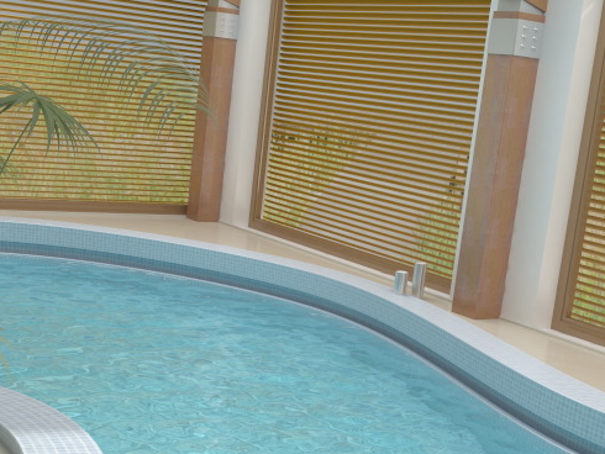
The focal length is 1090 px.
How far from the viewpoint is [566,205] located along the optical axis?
29.6ft

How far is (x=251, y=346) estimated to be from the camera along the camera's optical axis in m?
8.52

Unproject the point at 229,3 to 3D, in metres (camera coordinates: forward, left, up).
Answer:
(13.08, 0.86, 2.62)

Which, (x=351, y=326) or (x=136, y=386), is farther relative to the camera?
(x=351, y=326)

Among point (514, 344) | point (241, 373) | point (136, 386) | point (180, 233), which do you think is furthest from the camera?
point (180, 233)

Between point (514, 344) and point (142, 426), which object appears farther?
point (514, 344)

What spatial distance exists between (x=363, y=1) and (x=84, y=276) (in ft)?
13.9

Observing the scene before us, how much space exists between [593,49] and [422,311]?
2493 millimetres

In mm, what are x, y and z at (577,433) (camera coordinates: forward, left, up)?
(6650, -1686, -1269)

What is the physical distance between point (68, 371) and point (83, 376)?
14cm

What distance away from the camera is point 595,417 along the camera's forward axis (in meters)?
6.53

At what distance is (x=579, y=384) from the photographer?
708cm

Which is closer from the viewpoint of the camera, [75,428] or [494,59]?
[75,428]

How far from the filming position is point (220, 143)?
13.3 meters

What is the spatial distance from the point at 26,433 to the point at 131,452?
97 cm

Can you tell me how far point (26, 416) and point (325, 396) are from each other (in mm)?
2591

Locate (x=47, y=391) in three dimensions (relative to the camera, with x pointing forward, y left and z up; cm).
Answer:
(677, 159, -103)

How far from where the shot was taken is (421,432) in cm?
679

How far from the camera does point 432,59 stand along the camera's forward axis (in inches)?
430

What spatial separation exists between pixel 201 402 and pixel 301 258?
4636 mm

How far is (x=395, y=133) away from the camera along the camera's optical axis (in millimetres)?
11381

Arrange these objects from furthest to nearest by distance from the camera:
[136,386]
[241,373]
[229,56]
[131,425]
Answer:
1. [229,56]
2. [241,373]
3. [136,386]
4. [131,425]

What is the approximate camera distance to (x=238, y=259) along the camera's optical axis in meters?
10.7
